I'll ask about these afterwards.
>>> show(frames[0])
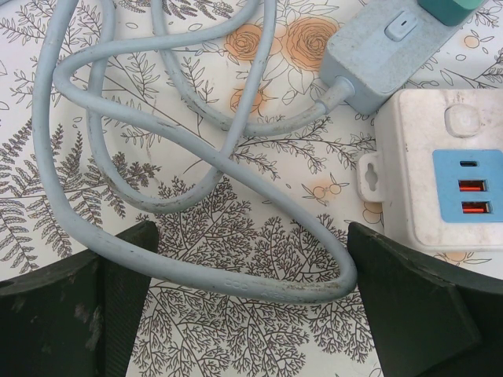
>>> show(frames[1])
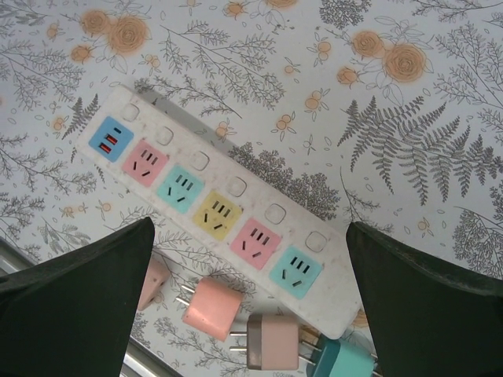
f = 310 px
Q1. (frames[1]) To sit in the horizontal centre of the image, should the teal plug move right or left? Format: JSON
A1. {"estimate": "left"}

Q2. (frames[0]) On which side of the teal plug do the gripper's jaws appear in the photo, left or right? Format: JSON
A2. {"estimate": "left"}

